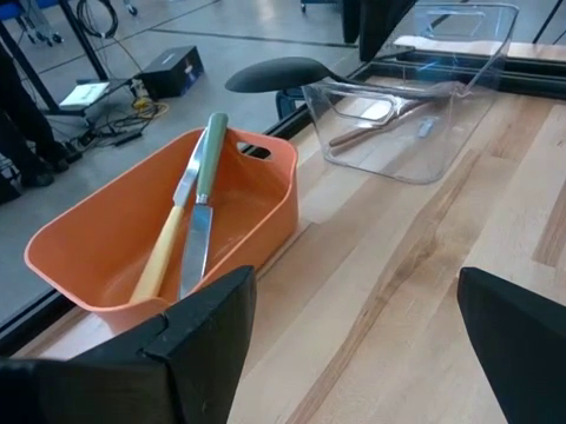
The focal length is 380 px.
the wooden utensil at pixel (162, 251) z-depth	14 inches
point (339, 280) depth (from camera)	12 inches
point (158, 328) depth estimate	3 inches
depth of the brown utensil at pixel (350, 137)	16 inches
